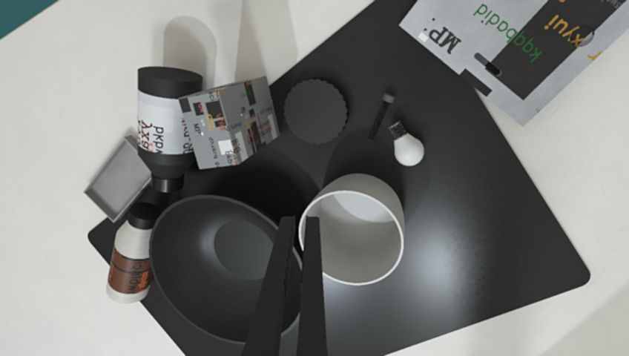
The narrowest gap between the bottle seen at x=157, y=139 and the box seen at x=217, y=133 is 1.9cm.
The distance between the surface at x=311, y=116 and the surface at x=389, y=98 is 6.7cm.
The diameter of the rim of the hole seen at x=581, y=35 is 1.5cm.
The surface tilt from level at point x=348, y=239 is 0°.
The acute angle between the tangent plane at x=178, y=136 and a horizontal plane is 51°.
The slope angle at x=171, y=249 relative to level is 56°.
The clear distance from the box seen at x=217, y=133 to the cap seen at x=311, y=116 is 1.3cm.
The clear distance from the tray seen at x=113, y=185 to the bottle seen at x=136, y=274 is 0.9cm.
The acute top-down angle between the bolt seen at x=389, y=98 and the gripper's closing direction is 69°.
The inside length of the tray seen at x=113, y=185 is 9.4cm.
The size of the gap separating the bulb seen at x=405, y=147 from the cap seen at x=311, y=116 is 3.4cm.
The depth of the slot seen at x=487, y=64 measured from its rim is 0.9cm.
